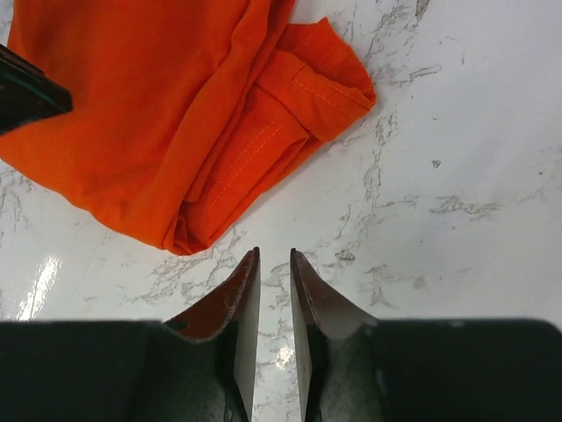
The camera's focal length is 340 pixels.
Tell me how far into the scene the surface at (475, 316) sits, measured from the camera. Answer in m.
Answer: 0.218 m
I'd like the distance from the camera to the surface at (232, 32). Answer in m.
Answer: 0.198 m
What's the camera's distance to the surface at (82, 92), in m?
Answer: 0.219 m
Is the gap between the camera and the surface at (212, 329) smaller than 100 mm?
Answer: yes
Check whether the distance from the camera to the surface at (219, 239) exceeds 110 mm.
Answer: yes
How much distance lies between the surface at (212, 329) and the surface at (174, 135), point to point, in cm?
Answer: 17.1 cm
